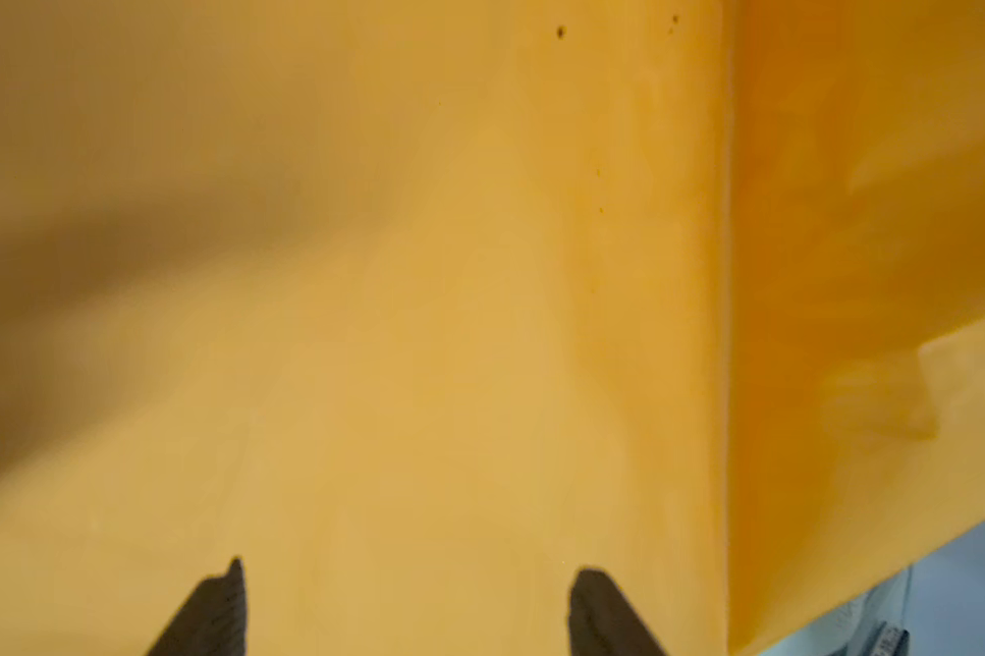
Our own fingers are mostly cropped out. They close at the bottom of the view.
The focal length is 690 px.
How far from the tips of my gripper is the orange wrapping sheet near (430, 115)?
a) 19.8 centimetres b) 13.5 centimetres c) 6.2 centimetres d) 9.2 centimetres
Answer: d
